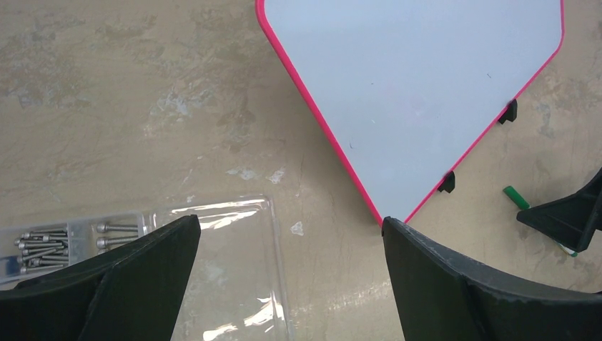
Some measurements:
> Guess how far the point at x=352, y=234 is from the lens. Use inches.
15.4 inches
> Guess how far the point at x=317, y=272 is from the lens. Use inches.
14.8 inches
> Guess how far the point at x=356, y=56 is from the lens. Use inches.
11.0 inches
